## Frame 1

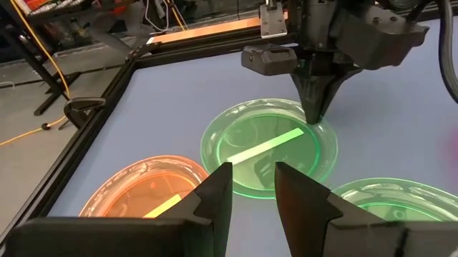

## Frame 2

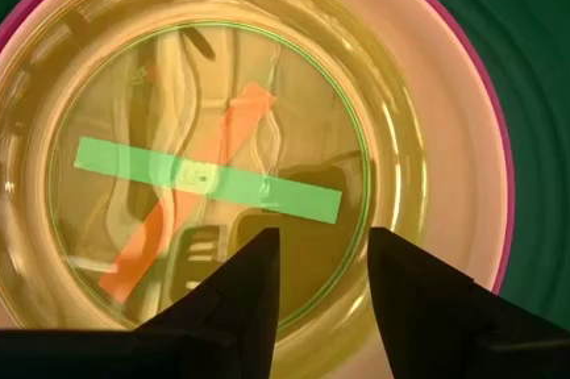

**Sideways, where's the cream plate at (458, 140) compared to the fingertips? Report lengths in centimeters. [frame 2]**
right: 5.1 cm

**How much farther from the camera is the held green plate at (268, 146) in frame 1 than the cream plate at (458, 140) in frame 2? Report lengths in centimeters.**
14.0 cm

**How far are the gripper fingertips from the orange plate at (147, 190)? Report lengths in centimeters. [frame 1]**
19.6 cm

